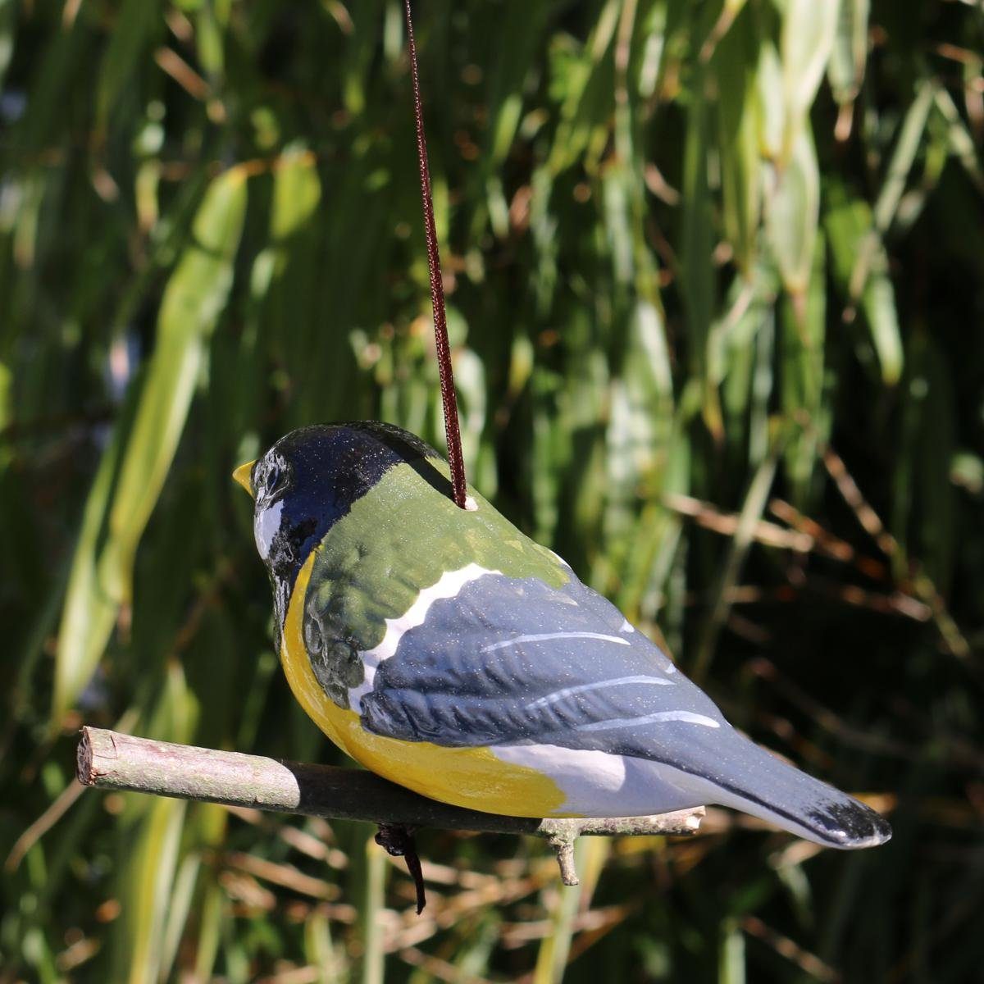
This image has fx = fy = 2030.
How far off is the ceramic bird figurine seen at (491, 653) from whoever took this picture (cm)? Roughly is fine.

34 centimeters from the camera.

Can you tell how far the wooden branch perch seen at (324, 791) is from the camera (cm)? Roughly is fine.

Roughly 35 centimeters from the viewpoint.

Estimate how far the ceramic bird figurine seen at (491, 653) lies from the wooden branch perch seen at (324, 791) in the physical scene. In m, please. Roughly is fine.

Roughly 0.04 meters in a straight line.

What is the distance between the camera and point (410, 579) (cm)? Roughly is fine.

Approximately 35 centimeters.

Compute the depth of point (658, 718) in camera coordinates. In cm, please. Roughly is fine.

Looks like 33 centimeters.

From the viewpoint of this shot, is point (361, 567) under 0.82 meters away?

Yes.

